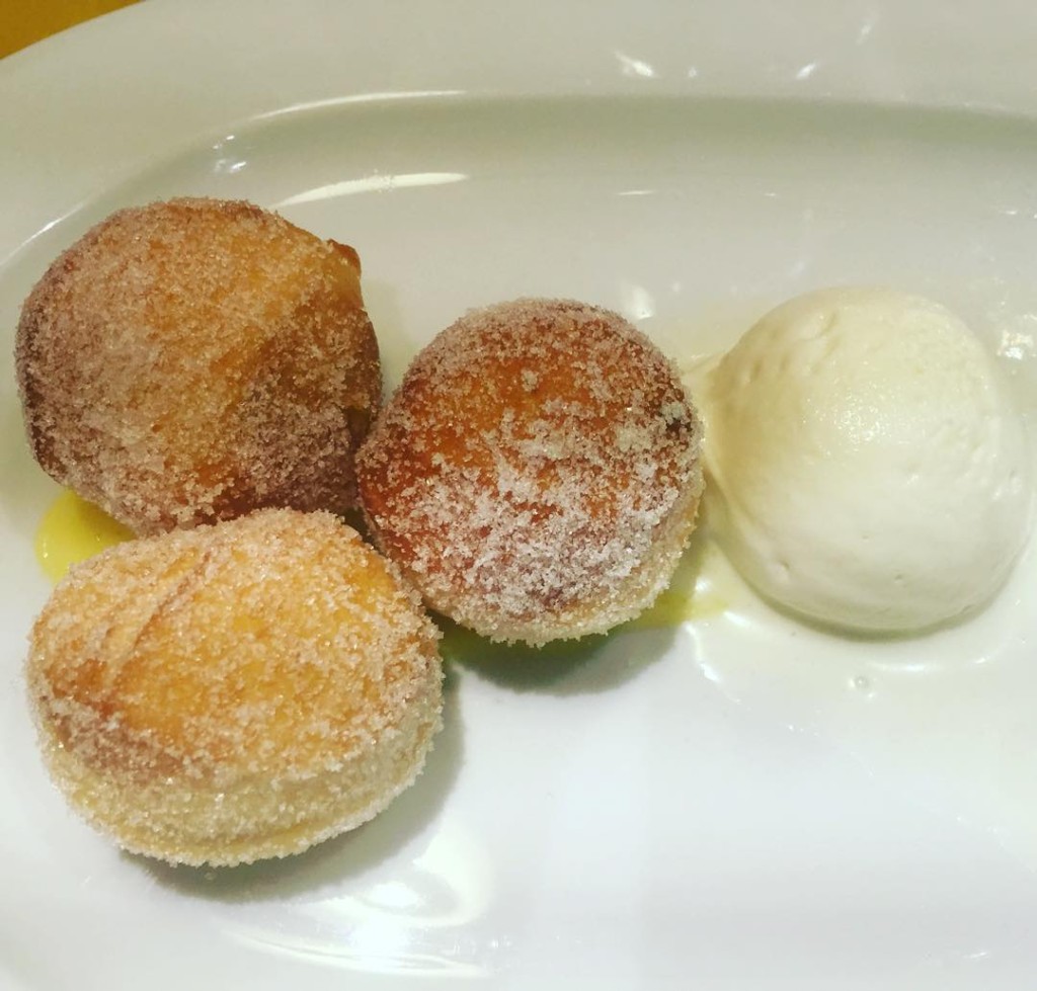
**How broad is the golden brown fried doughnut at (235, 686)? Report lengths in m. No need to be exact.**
Approx. 0.05 m.

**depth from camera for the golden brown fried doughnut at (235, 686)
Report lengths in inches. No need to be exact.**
Approx. 7 in.

